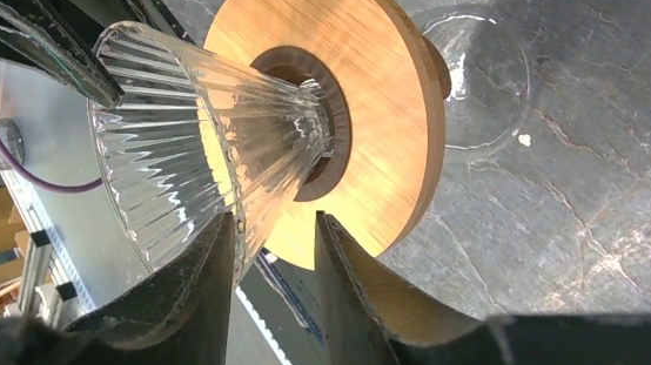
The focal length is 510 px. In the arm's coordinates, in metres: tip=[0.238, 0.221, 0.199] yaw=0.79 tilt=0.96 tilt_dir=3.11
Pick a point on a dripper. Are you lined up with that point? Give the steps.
Dripper: pixel (186, 151)
Spot straight below the gripper: (361, 191)
Error right in the picture ~ -0.062 m
Error up in the picture ~ 0.010 m
Picture right, in the arm's axes = (cos(yaw), sin(yaw)) = (cos(0.79), sin(0.79)) = (0.704, 0.710)
Picture up, in the arm's axes = (-sin(yaw), cos(yaw)) = (-0.710, 0.704)
Move = error right * picture right + error up * picture up = -0.062 * (0.704, 0.710) + 0.010 * (-0.710, 0.704) = (-0.051, -0.037) m
Target = tip + move = (0.238, 0.221) + (-0.051, -0.037) = (0.187, 0.184) m
Length of the move = sqrt((-0.051)**2 + (-0.037)**2) = 0.063 m
Lined up (within 0.02 m)? 0.063 >= 0.02, so no
